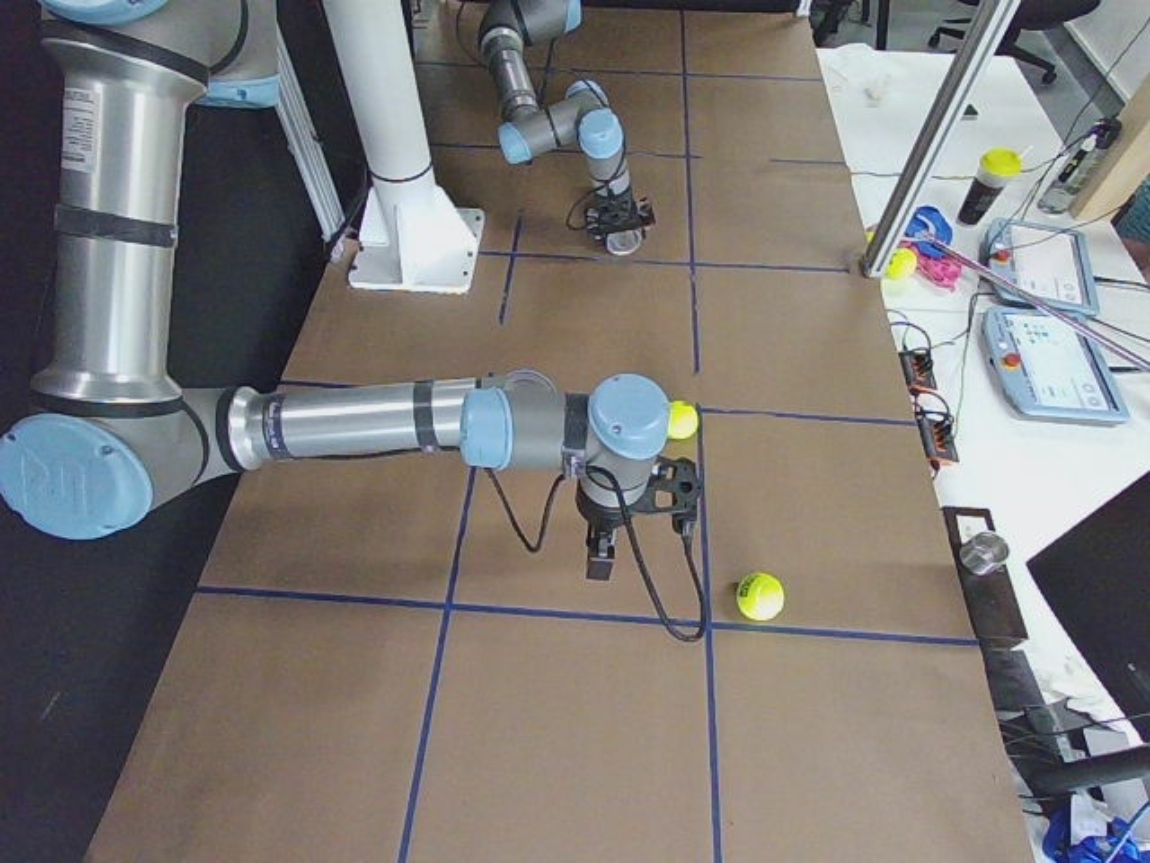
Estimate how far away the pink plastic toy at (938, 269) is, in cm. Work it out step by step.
Real size ≈ 10.3 cm
Endpoints: (918, 259), (958, 279)
Size in pixels = √((958 - 918)² + (279 - 259)²) = 45 px
Focal length ≈ 660 px
Distance from the camera = focal length · real size / size in pixels = 660 · 10.3 / 45 = 151.1 cm
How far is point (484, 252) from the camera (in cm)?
147.3
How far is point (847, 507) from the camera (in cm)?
112.2
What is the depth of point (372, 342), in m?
1.328
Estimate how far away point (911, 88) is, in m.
2.076
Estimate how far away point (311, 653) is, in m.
0.980
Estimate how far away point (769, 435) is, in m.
1.203
